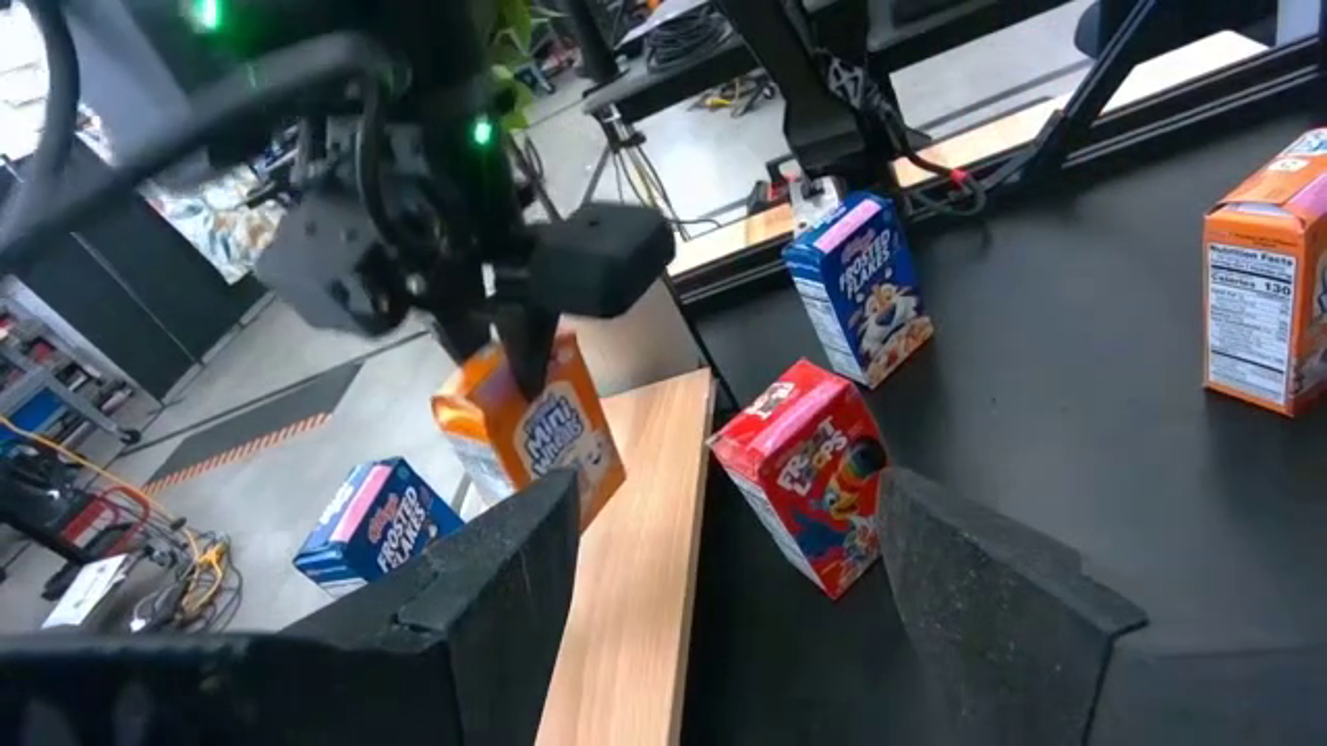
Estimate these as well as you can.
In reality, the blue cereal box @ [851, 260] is three inches wide.
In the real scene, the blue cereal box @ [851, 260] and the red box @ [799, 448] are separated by seven inches, point to point.
